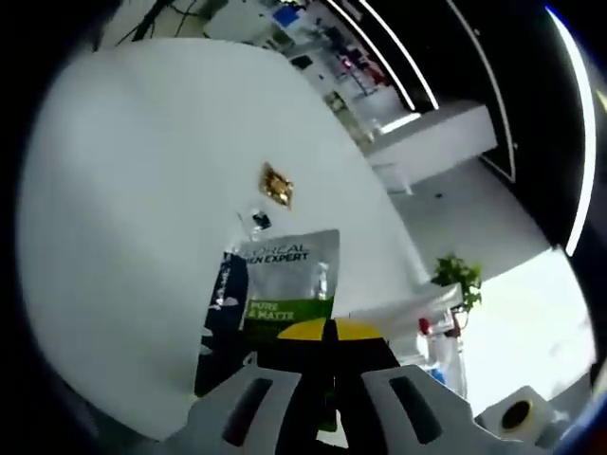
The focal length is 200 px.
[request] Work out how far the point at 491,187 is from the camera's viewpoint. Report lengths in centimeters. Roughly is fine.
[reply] 231 centimeters.
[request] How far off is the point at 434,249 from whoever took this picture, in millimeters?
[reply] 2529 millimeters.
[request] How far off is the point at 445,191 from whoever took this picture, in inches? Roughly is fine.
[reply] 113 inches.
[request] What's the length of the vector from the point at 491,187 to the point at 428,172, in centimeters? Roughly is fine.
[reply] 121 centimeters.
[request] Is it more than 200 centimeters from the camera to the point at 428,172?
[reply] Yes.
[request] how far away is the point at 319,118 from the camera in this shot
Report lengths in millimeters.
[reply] 658 millimeters.
